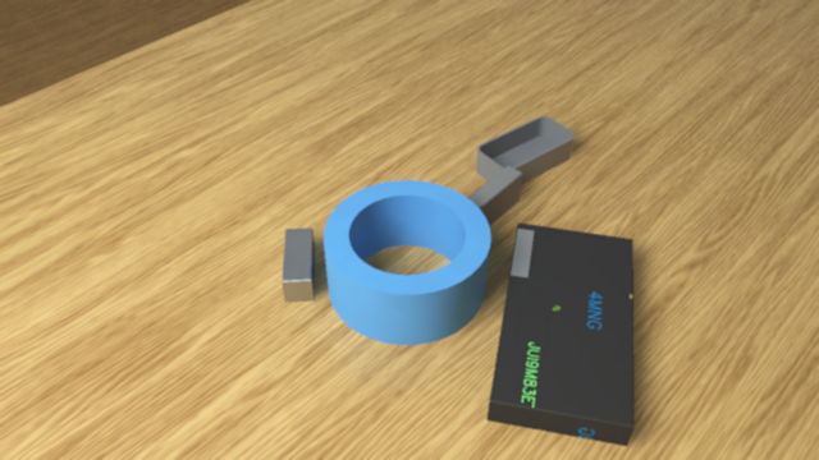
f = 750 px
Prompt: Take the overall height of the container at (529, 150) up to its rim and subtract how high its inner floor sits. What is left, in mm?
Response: 19

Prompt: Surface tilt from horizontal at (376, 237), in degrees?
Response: 90

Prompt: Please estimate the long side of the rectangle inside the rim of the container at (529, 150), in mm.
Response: 76

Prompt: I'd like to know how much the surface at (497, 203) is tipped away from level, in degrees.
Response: 89

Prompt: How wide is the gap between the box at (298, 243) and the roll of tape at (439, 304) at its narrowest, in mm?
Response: 10

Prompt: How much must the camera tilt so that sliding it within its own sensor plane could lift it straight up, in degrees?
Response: 43

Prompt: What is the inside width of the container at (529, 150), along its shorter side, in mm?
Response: 36

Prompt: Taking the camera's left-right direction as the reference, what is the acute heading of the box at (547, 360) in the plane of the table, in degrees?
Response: 78

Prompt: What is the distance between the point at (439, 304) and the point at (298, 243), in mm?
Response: 117

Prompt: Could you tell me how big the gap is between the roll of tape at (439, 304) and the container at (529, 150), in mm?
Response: 71

